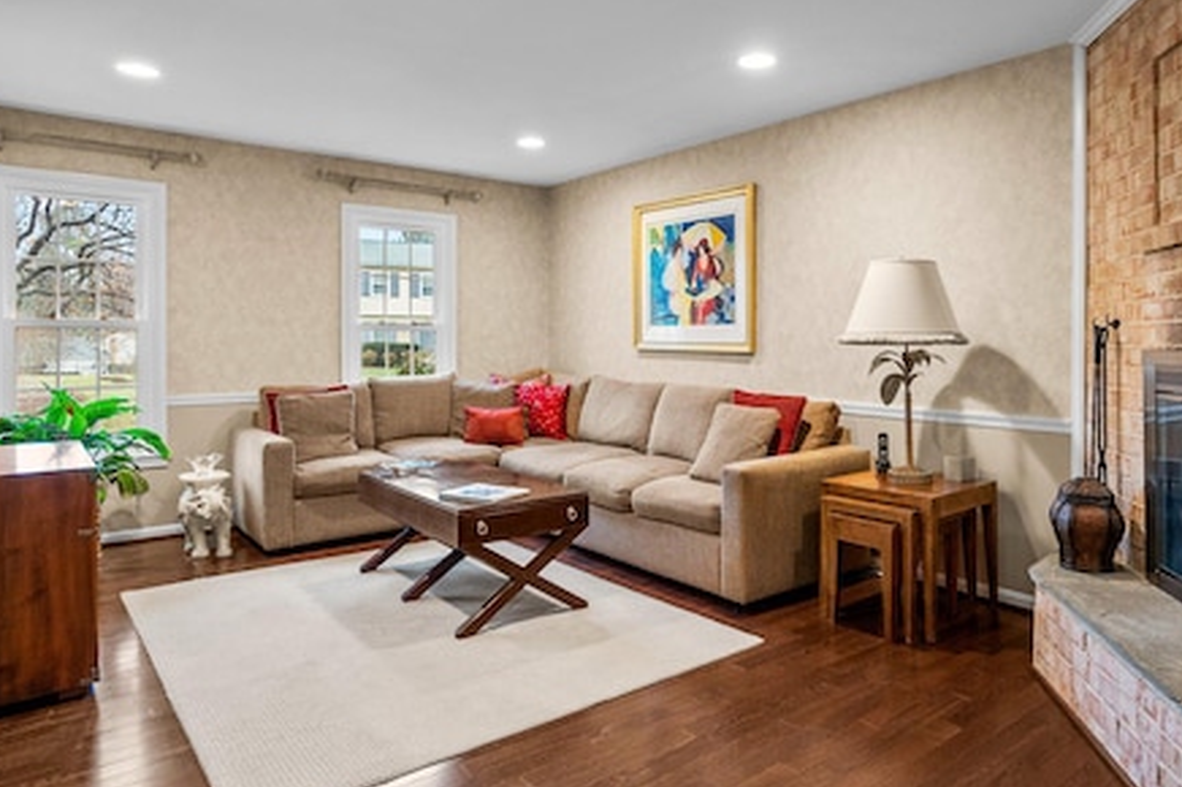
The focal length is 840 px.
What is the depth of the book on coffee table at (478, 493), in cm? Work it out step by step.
Endpoints: (439, 493), (529, 493)
Actual span ≈ 38.6 cm
Span in pixels = 529 − 439 = 90 px
Depth = focal length × actual span / span in pixels = 840 × 38.6 / 90 = 360.3 cm
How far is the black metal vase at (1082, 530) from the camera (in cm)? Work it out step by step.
Endpoints: (1086, 475), (1086, 573)
Actual span ≈ 32.3 cm
Span in pixels = 573 − 475 = 98 px
Depth = focal length × actual span / span in pixels = 840 × 32.3 / 98 = 276.9 cm
